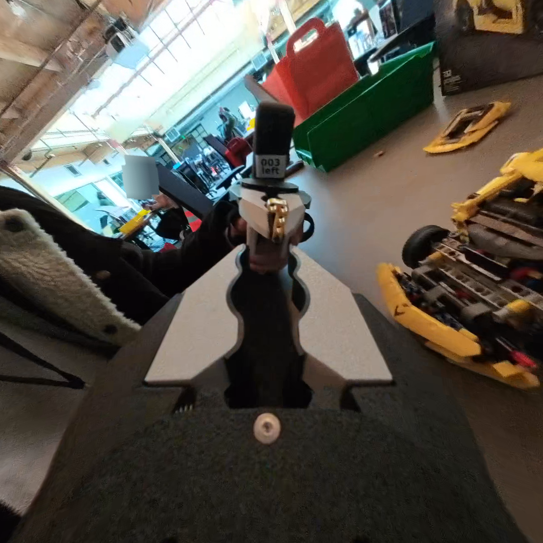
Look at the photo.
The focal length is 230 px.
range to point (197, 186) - 4.34 meters
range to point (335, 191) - 0.45 meters
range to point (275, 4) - 4.57 meters
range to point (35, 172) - 4.83 meters
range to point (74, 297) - 0.25 meters
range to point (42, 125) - 3.96 meters
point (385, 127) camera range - 0.51 meters
